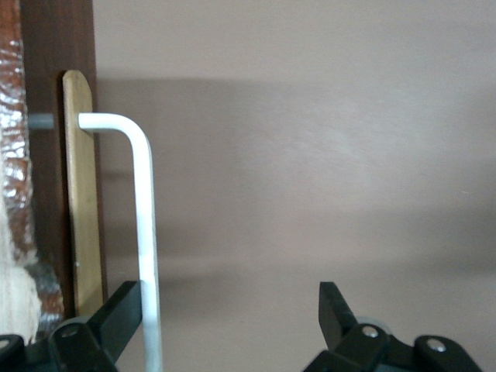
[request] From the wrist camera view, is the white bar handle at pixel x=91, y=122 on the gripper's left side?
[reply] yes
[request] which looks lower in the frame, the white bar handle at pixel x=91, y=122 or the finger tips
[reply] the finger tips
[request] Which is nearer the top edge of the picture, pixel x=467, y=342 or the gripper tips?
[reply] the gripper tips
